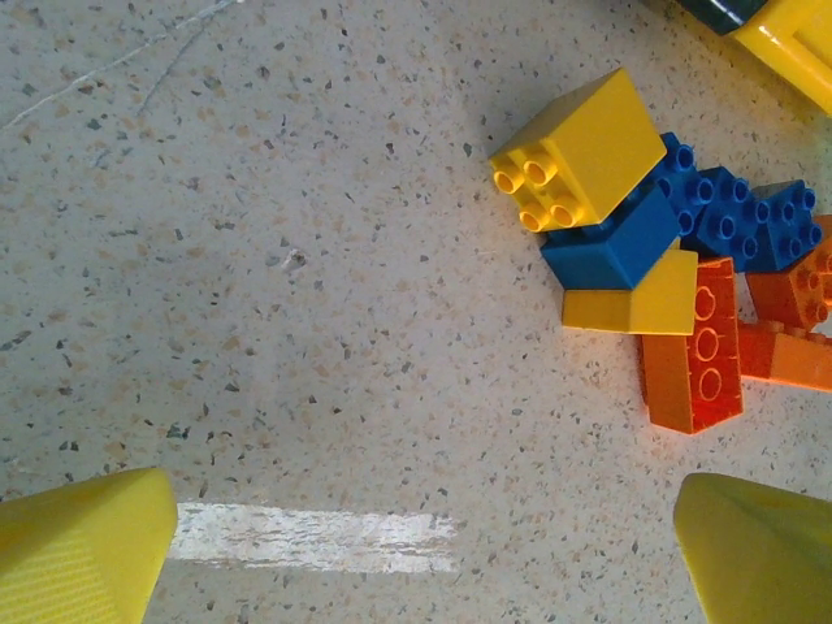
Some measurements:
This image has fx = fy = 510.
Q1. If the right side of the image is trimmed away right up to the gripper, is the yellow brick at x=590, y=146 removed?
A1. Yes.

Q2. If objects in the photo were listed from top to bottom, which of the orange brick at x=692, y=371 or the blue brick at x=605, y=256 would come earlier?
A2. The blue brick.

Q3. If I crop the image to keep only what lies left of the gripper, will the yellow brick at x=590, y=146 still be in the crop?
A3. No.

